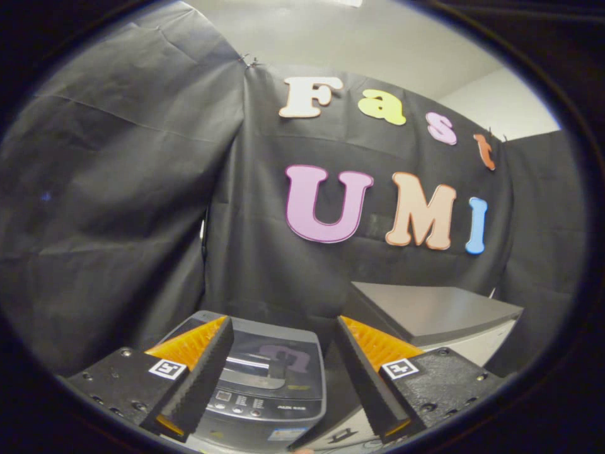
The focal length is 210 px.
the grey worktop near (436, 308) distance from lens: 0.286 meters
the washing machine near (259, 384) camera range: 0.278 meters
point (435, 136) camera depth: 0.724 meters
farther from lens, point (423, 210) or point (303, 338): point (423, 210)
